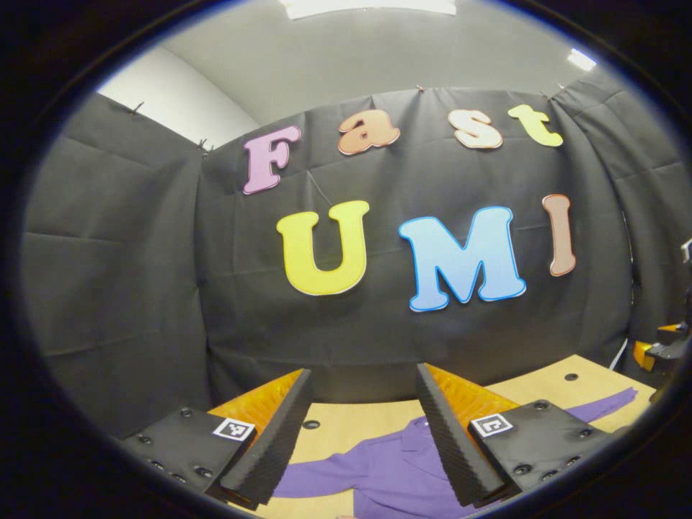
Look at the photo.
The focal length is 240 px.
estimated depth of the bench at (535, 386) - 49.3 centimeters
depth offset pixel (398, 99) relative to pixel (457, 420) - 70.9 centimeters
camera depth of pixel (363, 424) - 57.5 centimeters
